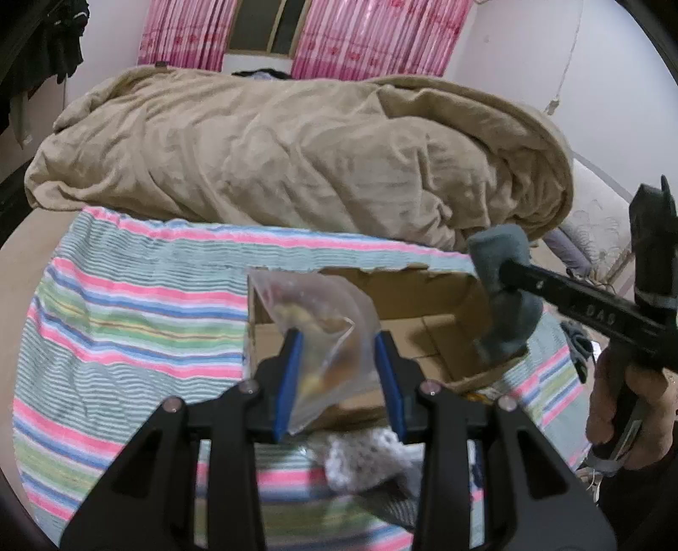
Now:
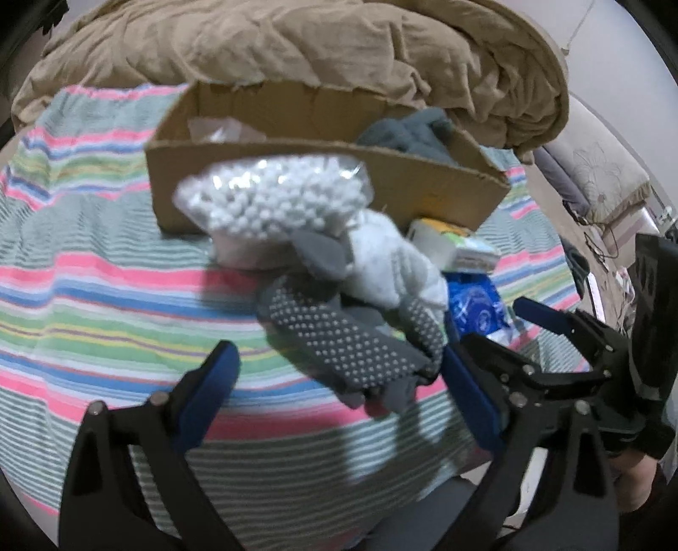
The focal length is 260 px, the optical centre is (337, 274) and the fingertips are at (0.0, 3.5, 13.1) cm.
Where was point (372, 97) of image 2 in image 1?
[417, 272]
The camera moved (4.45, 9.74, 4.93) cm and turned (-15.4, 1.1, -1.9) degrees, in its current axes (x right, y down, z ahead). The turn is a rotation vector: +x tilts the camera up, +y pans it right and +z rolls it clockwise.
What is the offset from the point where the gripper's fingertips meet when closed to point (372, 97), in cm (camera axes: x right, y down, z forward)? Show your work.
Same point in image 1: (417, 272)
Lens distortion: too large to triangulate
Estimated depth ≈ 19.9 cm
Right of the camera ≈ 3.2 cm
Down from the camera ≈ -16.5 cm
Offset = (right, down, depth) − fingertips = (3.2, -16.5, 19.9) − (0.0, 3.5, 13.1) = (3.2, -20.0, 6.8) cm
Is that point where the fingertips would close? no
